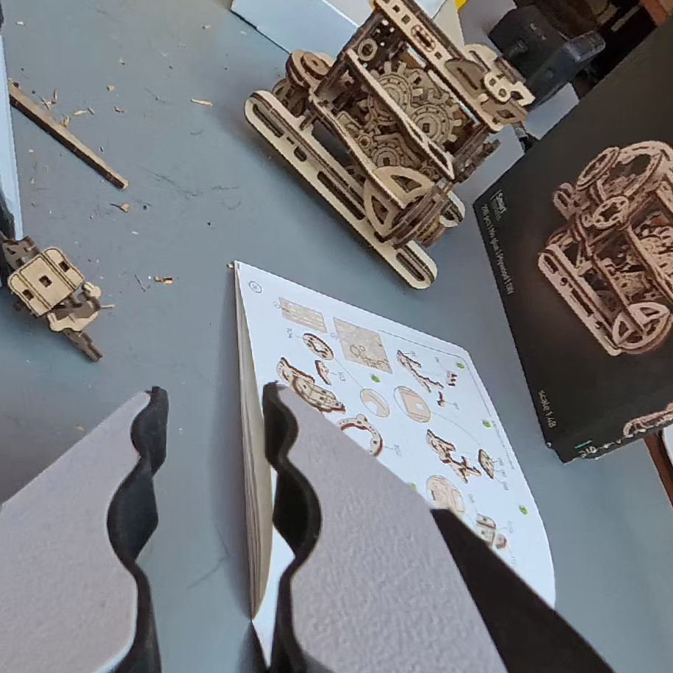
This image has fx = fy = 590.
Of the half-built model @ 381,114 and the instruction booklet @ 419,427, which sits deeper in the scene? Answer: The half-built model.
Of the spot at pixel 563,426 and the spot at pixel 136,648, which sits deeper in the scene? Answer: The spot at pixel 563,426.
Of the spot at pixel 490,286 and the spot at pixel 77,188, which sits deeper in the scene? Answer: The spot at pixel 490,286.
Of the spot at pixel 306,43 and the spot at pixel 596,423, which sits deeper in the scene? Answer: The spot at pixel 306,43.
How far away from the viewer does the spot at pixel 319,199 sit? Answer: 337 millimetres.
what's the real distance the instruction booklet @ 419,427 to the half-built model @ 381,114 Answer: 154 millimetres.
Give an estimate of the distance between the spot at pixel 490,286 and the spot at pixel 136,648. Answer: 364 millimetres.
